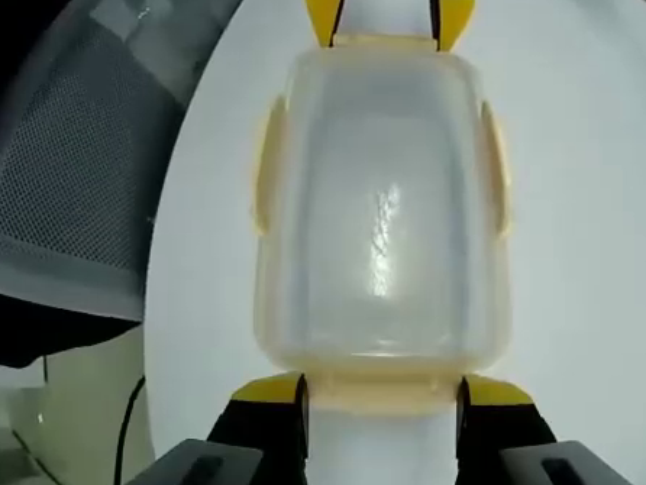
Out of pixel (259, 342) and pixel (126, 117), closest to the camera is pixel (259, 342).
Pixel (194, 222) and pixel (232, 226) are 3.6 centimetres apart.
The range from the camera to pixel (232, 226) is 22.0 centimetres.
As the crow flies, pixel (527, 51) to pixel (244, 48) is 29.8 centimetres.
